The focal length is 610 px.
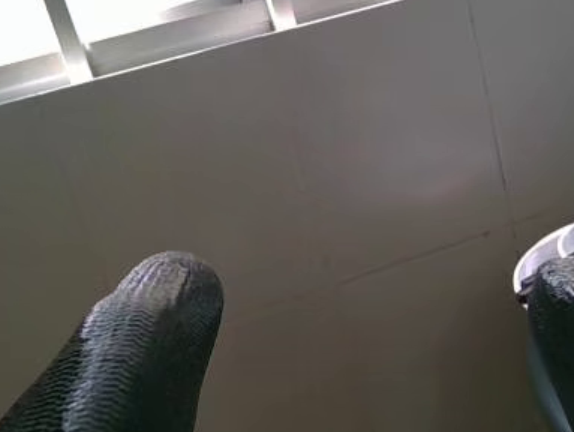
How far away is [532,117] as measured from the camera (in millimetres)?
599

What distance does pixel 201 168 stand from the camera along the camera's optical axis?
0.551m

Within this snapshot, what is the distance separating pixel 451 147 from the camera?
1.937 feet

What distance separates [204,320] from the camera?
0.091 metres

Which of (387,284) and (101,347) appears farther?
(387,284)

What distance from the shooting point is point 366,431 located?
2.151 feet

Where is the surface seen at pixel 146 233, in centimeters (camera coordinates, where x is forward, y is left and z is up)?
(55.5, 12.5, -1.6)

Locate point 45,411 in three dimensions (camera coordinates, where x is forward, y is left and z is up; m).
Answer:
(0.063, 0.024, -0.020)

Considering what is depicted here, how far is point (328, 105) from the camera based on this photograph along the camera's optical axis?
559 millimetres

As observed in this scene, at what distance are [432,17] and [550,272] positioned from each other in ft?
1.685

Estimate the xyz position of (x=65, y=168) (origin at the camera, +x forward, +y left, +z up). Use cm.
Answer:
(53.1, 18.6, 3.9)

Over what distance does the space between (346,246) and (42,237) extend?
273mm

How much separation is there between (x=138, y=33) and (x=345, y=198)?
0.255 metres

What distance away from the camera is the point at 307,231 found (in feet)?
1.915

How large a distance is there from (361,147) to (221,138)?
0.431 feet

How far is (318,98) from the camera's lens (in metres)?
0.555

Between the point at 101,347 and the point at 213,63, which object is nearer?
the point at 101,347

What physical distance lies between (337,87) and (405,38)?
7.9cm

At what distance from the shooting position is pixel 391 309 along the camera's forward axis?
2.041 ft

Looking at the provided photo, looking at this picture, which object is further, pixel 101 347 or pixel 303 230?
pixel 303 230

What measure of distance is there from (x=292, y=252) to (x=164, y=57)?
0.744 ft
